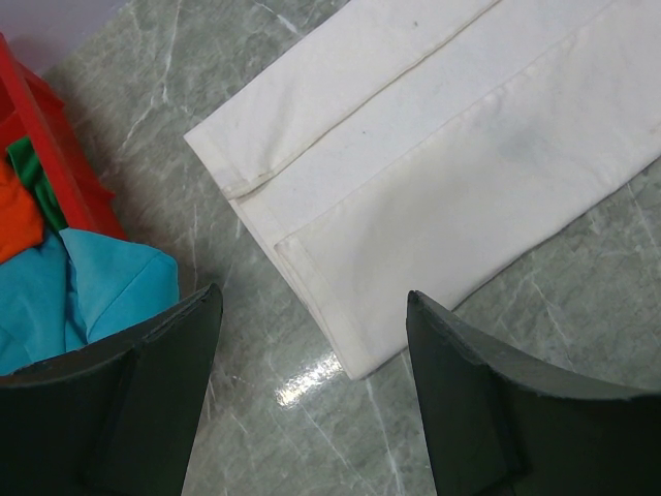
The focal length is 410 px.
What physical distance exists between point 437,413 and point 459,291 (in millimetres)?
188

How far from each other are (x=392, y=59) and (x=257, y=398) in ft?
0.982

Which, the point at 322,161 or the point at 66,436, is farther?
the point at 322,161

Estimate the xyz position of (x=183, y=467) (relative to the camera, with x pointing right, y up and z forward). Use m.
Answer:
(-0.041, -0.062, 0.114)

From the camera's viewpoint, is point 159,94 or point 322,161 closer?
point 322,161

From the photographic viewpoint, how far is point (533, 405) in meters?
0.057

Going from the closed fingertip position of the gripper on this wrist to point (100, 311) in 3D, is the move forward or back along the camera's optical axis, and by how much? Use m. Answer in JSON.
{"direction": "forward", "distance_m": 0.096}

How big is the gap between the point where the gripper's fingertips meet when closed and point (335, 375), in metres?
0.167

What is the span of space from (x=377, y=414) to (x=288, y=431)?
0.068 m

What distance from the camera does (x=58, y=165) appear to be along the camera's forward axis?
322mm

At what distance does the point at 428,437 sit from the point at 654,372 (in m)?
0.213

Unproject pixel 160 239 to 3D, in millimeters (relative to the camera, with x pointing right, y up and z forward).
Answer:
(-155, 11, 371)

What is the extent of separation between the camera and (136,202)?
389mm

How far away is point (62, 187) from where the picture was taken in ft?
1.030

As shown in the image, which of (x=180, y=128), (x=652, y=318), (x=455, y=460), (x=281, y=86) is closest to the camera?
(x=455, y=460)

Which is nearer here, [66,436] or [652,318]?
[66,436]

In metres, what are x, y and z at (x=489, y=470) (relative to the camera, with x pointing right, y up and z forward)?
(0.030, -0.041, 0.074)

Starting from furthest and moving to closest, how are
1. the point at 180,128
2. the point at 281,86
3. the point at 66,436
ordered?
the point at 180,128
the point at 281,86
the point at 66,436

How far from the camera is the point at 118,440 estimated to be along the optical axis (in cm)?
7.9

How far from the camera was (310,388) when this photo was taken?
301 mm

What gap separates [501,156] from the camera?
29.7 cm

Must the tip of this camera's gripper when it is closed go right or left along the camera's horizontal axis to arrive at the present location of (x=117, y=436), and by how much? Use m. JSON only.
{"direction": "left", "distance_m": 0.036}

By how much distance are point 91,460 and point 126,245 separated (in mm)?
226

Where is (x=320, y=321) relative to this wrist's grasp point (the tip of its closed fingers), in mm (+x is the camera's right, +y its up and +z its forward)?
(0, -36, 158)

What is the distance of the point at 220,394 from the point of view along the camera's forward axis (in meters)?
0.319

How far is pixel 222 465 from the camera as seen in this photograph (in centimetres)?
30.5

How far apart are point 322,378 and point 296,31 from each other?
0.318 metres
